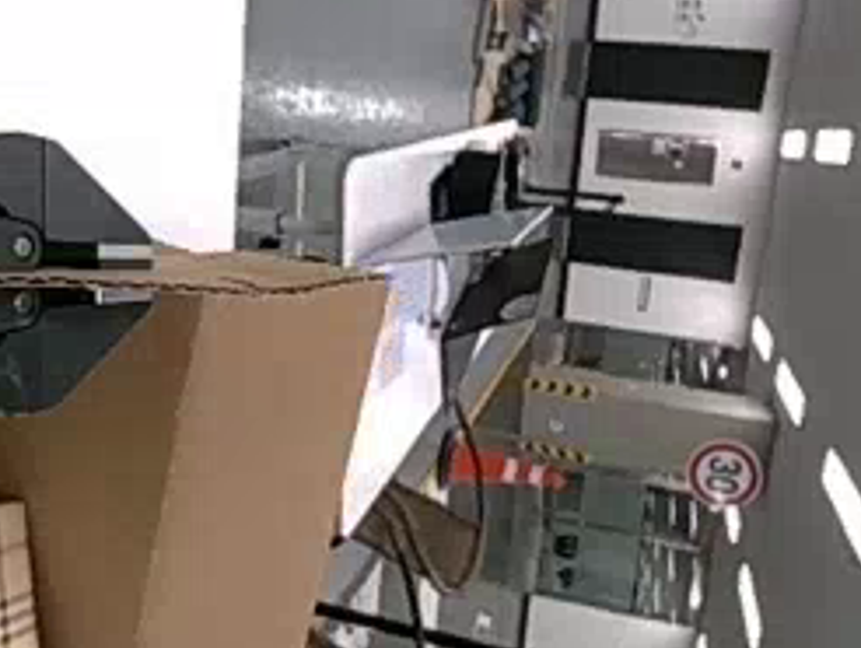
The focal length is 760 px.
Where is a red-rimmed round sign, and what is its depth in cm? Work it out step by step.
Position in the image: (726, 474)
Edges: (687, 472), (761, 472)
Size in the image = 761 - 687 = 74 px
Real size ~ 46.5 cm
Distance = focal length * real size / size in the image = 760 * 46.5 / 74 = 477.6 cm
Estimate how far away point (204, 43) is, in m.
0.504
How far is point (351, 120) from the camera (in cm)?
297.7
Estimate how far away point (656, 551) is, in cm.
1145.5
